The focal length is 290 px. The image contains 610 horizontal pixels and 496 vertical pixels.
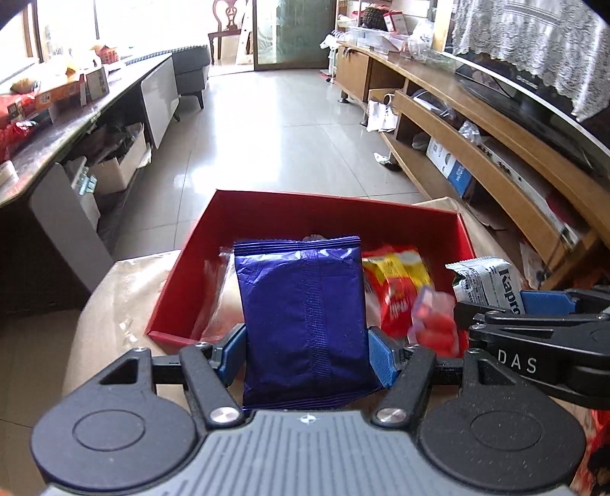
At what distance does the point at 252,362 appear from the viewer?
0.134 metres

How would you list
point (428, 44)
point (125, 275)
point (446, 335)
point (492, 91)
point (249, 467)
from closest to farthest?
point (249, 467) → point (446, 335) → point (125, 275) → point (492, 91) → point (428, 44)

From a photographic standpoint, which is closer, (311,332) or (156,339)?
(311,332)

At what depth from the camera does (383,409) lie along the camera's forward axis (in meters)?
0.063

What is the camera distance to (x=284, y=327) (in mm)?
139

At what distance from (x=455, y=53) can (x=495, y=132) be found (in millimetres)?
509

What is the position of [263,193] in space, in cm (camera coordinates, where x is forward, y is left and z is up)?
(28.8, 4.6, 7.5)

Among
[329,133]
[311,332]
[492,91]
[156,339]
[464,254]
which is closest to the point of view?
[311,332]

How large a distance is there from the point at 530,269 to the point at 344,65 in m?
1.283

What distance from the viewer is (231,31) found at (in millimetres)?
2214

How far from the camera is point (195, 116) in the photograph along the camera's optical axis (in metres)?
1.272

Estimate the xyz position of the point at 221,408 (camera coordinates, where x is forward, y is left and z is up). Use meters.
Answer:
(0.062, 0.022, -0.036)

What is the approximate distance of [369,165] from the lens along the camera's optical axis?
37.81 inches

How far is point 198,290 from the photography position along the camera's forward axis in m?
0.256

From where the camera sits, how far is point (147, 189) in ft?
2.757

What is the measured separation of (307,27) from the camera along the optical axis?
1.879 m

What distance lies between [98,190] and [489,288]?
2.760 feet

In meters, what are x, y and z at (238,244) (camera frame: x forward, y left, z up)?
(0.153, 0.038, 0.011)

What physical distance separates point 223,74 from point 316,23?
973 mm

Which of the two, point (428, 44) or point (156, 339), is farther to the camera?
point (428, 44)

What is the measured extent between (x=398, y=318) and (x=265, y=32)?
2639 millimetres

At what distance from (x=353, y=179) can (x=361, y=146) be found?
0.270 m

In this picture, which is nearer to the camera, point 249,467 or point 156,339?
point 249,467
